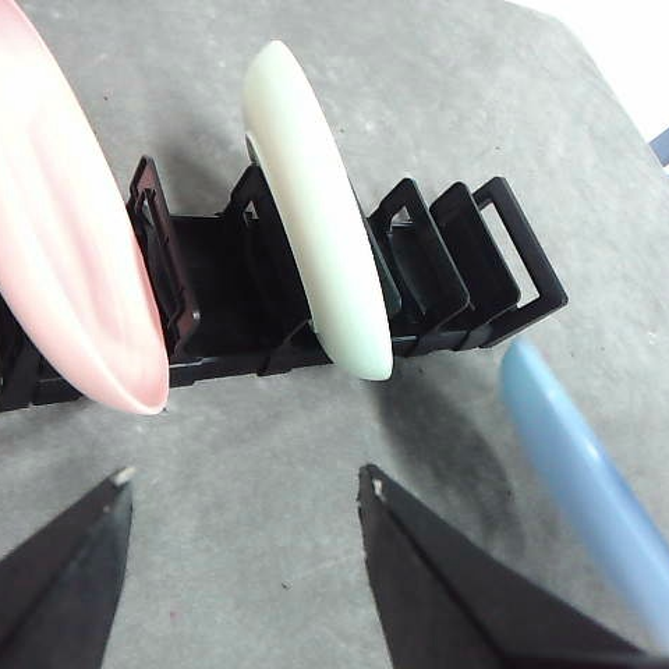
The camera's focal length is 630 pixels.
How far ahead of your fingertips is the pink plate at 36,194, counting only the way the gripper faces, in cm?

approx. 20.0 centimetres

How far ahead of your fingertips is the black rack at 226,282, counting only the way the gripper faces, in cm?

approx. 30.2 centimetres

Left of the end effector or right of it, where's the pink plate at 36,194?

left

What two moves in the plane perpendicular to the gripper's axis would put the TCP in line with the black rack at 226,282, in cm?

1.5 centimetres left, 4.3 centimetres down

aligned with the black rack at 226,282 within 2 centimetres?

no

